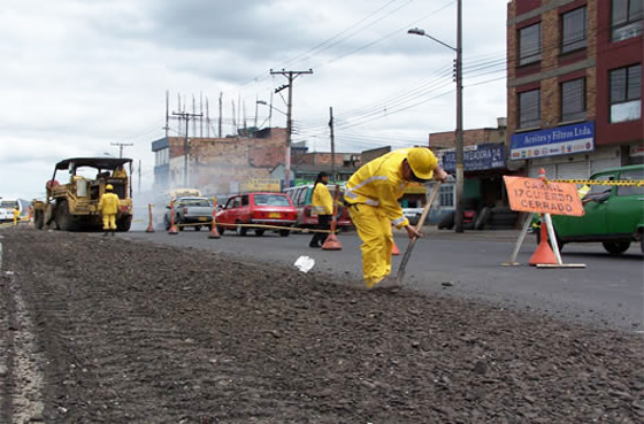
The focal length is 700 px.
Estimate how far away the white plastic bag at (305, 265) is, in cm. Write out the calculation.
Endpoints: (311, 257), (298, 270)
Physical size ≈ 24.1 cm
Size in pixels = √((311 − 298)² + (270 − 257)²) = 18 px
Distance from the camera = focal length × physical size ÷ size in pixels = 700 × 24.1 ÷ 18 = 937.2 cm
